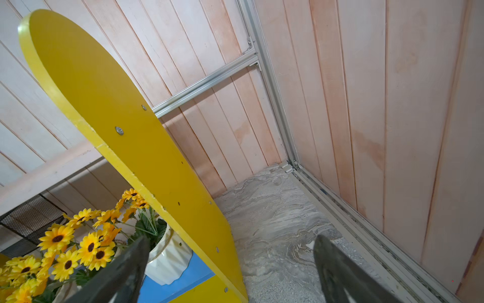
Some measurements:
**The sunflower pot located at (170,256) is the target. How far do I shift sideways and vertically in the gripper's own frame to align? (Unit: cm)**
Left by 11.3 cm / down by 21.0 cm

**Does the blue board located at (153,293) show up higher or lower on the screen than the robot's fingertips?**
Lower

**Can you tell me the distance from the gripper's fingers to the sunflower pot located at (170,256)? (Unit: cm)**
About 27.2 cm

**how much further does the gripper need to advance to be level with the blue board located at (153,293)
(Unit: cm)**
About 11.3 cm

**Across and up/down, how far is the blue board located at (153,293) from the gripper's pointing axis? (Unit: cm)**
Left by 15.3 cm / down by 29.0 cm

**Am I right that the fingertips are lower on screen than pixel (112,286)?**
No

